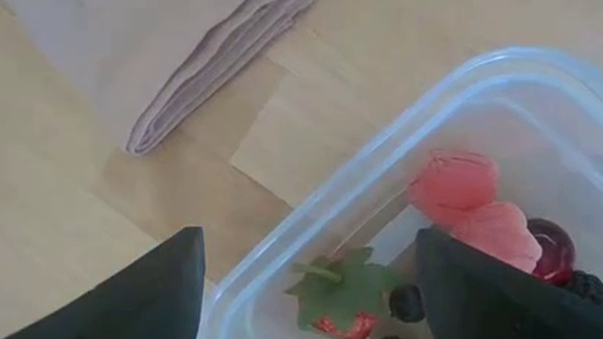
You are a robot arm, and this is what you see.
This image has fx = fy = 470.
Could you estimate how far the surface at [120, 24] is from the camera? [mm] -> about 197 mm
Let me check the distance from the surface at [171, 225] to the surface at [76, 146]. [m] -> about 0.058 m
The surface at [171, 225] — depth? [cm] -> about 20.2 cm
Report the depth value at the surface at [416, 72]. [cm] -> about 18.7 cm
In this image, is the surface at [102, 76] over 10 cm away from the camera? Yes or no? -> yes
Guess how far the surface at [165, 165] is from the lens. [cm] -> about 20.3 cm
